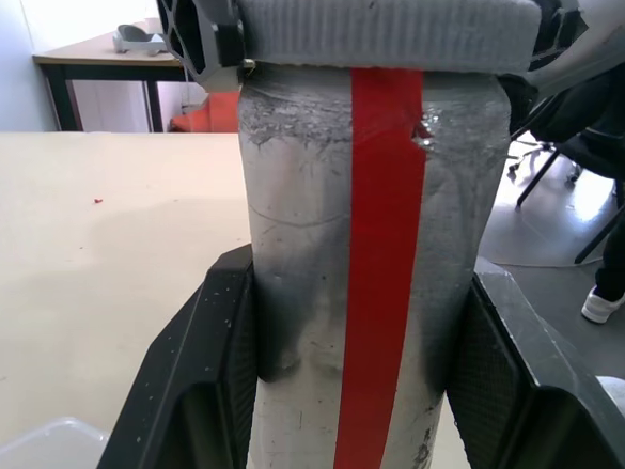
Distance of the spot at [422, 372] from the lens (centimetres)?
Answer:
Somewhere near 7.5 centimetres.
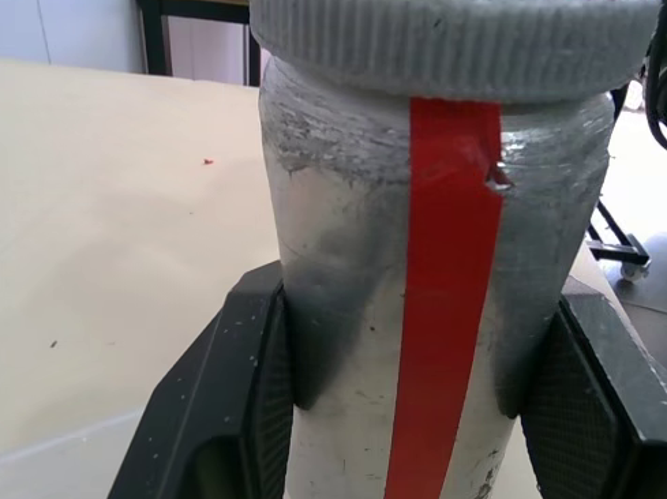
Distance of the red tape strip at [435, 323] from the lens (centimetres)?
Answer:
Somewhere near 6.5 centimetres.
